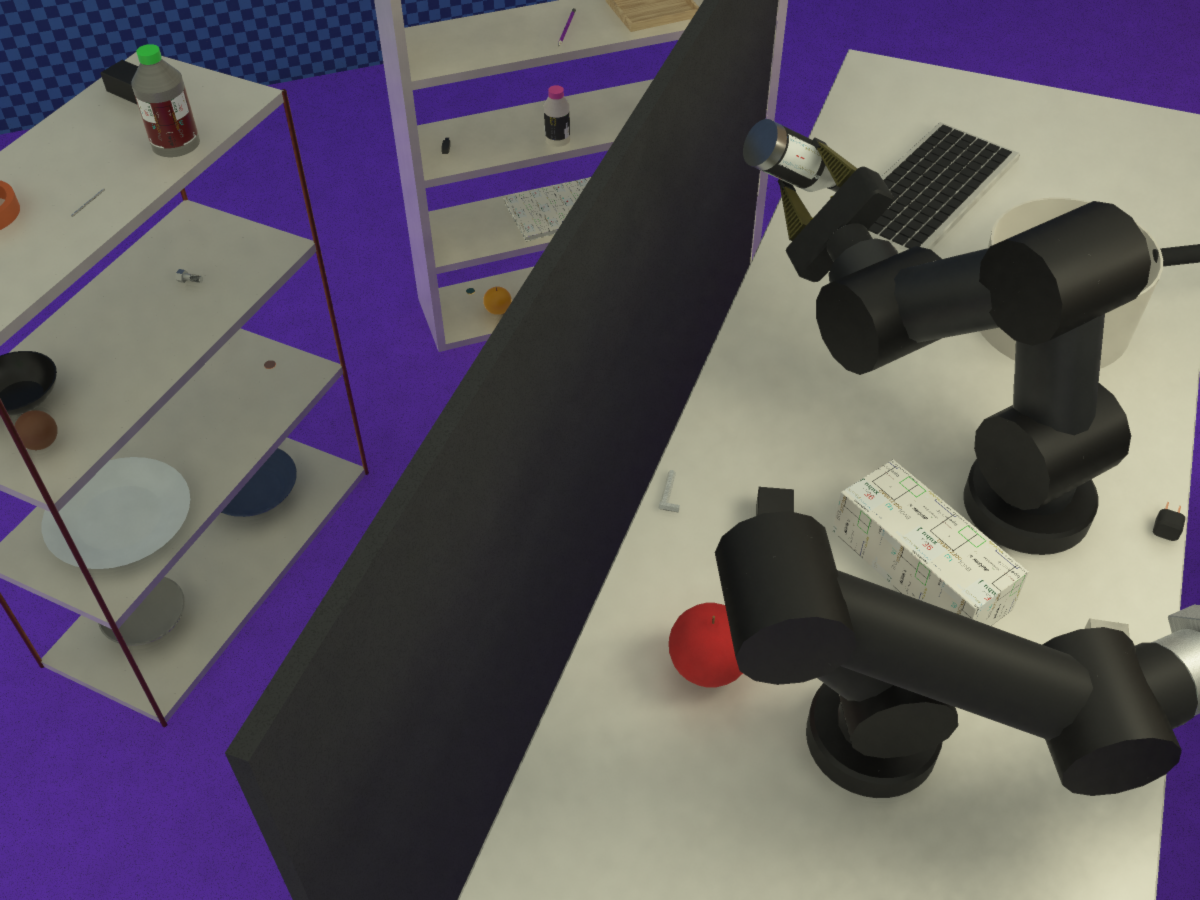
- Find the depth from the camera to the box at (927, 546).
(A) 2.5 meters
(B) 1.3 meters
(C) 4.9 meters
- (B)
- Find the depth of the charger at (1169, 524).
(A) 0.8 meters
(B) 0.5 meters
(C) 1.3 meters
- (C)
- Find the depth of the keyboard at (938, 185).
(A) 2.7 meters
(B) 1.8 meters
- (B)
